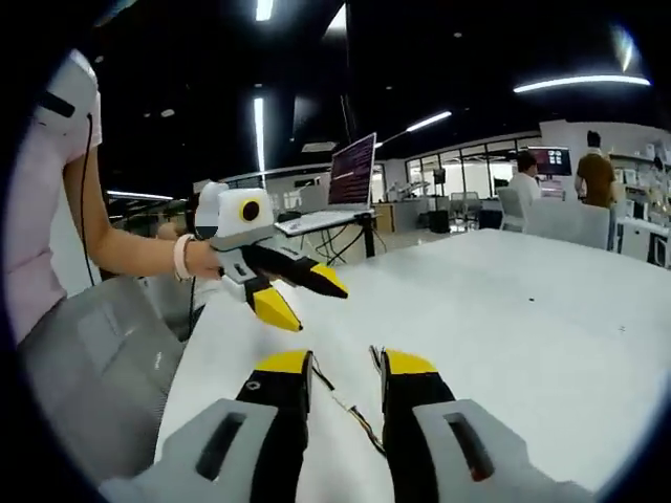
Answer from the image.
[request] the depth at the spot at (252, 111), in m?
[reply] roughly 2.707 metres
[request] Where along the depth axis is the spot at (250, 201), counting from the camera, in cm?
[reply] roughly 22.8 centimetres
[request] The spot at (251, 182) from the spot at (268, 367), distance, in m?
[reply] roughly 5.741 metres
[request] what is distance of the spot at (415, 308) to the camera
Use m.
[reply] roughly 0.370 metres
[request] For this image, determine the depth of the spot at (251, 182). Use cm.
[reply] roughly 501.7 centimetres
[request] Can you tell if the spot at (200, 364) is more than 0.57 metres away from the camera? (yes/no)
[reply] no
